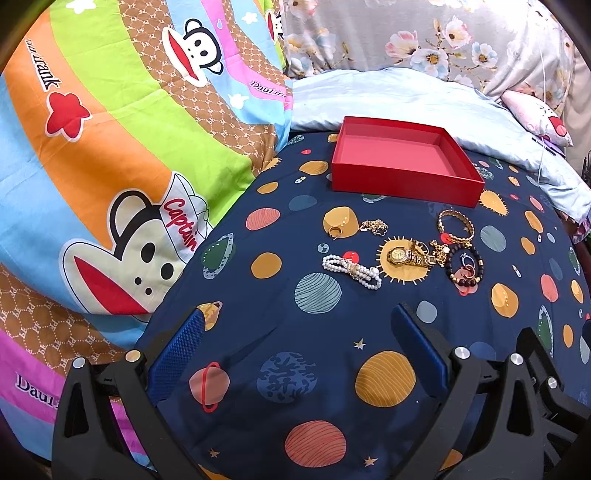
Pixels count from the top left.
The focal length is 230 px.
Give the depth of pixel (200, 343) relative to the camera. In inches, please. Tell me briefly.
The depth is 7.7 inches.
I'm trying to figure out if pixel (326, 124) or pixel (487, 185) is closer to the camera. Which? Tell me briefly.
The closer one is pixel (487, 185).
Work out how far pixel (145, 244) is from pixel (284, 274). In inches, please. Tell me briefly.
I get 6.9 inches.
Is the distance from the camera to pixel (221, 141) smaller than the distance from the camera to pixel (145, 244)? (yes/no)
no
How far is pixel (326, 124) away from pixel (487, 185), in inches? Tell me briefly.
Approximately 14.9 inches.
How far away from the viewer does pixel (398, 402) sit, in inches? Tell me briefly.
Close to 5.5 inches.
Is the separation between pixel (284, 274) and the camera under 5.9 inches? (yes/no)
no
